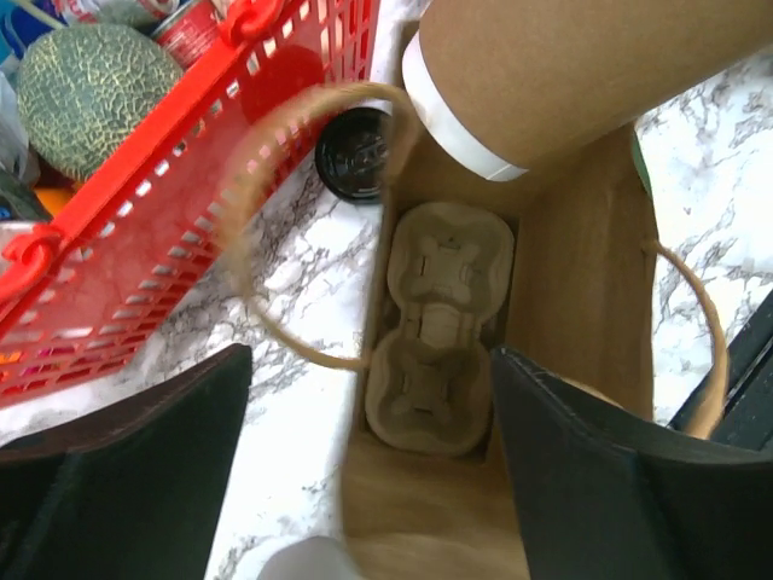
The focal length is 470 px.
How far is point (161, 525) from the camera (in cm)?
9.2
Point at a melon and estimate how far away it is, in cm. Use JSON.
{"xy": [92, 79], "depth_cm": 30.9}
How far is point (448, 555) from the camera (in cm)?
19.4
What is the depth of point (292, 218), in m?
0.47
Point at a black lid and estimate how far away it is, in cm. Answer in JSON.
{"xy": [350, 156], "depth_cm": 44.8}
